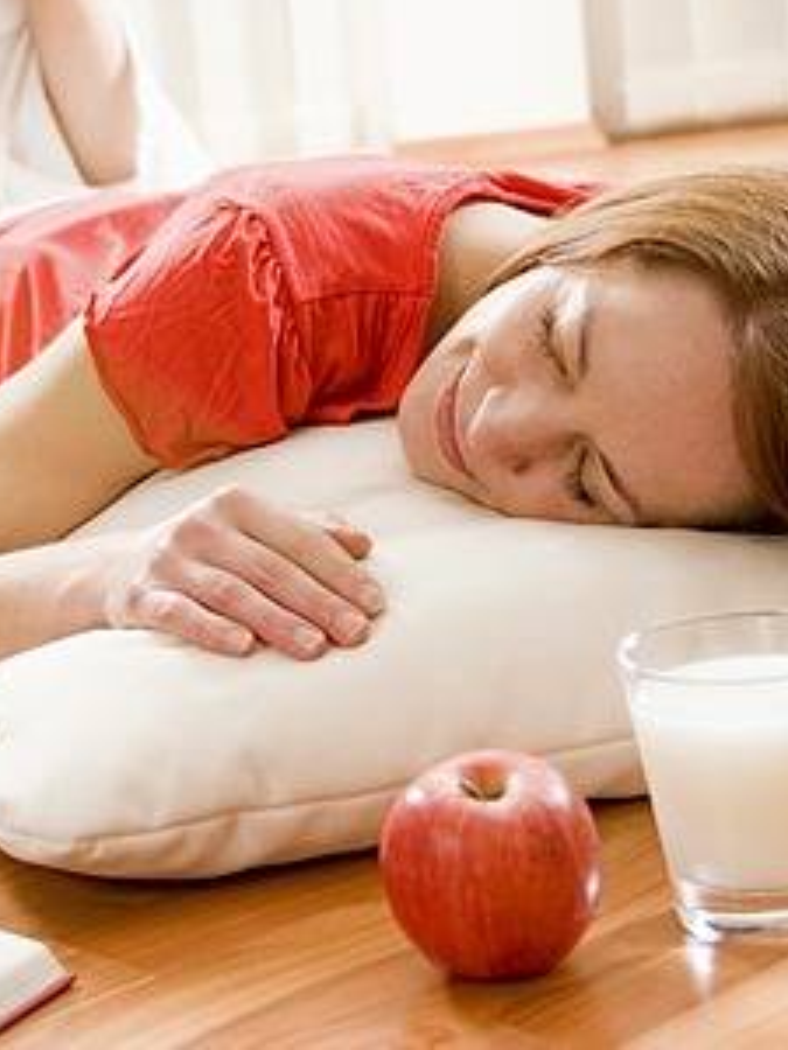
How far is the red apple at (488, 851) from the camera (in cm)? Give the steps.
Edges: (488, 750), (488, 981)
Actual size ≈ 10.5 cm
Size in the image = 981 - 750 = 231 px
Focal length ≈ 2350 px
Distance from the camera = focal length × actual size / size in the image = 2350 × 10.5 / 231 = 106.8 cm
